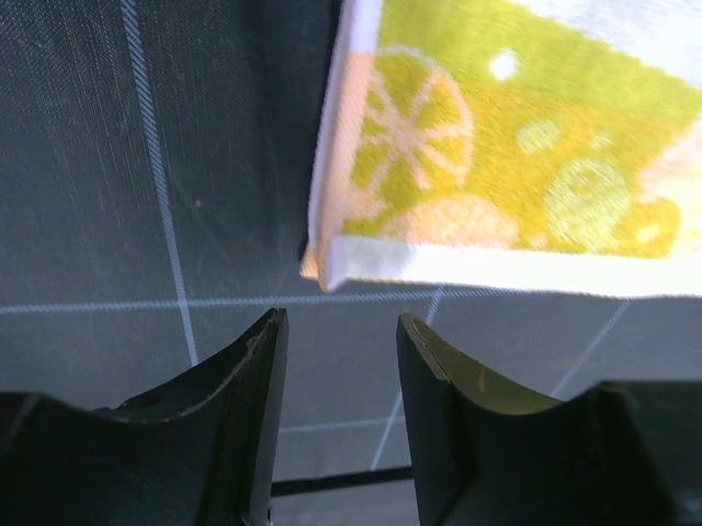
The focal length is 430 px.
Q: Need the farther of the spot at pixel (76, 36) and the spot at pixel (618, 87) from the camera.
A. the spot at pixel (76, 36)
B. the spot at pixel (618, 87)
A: B.
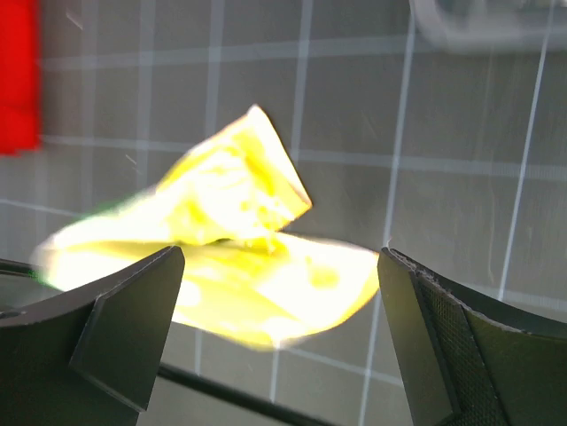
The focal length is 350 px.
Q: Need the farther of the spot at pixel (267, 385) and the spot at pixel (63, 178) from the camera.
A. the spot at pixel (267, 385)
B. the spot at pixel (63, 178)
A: B.
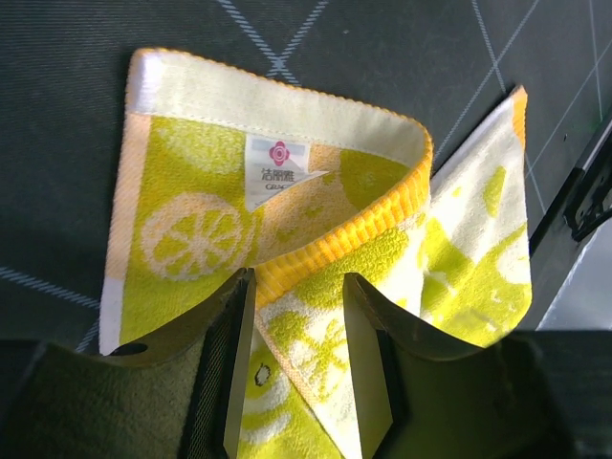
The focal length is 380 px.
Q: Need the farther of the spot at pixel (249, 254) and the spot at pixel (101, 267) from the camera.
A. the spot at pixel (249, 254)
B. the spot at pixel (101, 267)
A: A.
